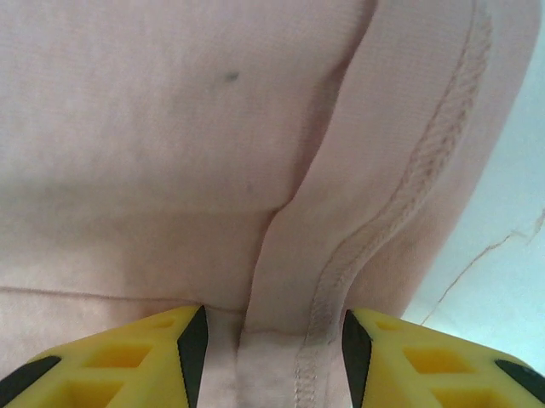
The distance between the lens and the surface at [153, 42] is 8.4 cm.
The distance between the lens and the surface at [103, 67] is 8.3 cm.
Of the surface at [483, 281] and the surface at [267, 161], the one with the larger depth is the surface at [483, 281].
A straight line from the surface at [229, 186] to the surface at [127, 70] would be 3.9 cm long.
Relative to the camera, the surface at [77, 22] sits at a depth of 8.1 cm.
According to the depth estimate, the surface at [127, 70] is 8.5 cm from the camera.
